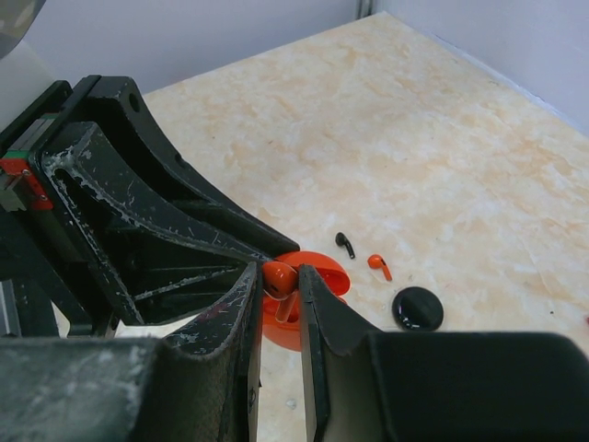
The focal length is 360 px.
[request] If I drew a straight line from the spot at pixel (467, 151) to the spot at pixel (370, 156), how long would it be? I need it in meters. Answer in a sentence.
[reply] Going straight from the spot at pixel (467, 151) to the spot at pixel (370, 156) covers 0.134 meters.
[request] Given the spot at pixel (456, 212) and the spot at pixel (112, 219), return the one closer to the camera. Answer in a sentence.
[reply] In the depth comparison of the spot at pixel (456, 212) and the spot at pixel (112, 219), the closer one is the spot at pixel (112, 219).
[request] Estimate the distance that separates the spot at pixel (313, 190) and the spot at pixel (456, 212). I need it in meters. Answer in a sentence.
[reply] The segment joining the spot at pixel (313, 190) and the spot at pixel (456, 212) has a length of 0.175 meters.
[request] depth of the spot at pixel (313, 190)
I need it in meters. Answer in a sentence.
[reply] From where the picture was taken, the spot at pixel (313, 190) is about 0.457 meters away.
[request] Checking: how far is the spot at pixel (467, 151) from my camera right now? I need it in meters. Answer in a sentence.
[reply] The depth of the spot at pixel (467, 151) is 0.492 meters.
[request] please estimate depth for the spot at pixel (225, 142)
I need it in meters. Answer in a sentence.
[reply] In camera coordinates, the spot at pixel (225, 142) has a depth of 0.511 meters.
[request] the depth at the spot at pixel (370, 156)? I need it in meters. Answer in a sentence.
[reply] The spot at pixel (370, 156) appears at a camera distance of 0.490 meters.
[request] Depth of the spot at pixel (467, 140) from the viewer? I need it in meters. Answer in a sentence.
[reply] The spot at pixel (467, 140) is at a depth of 0.506 meters.
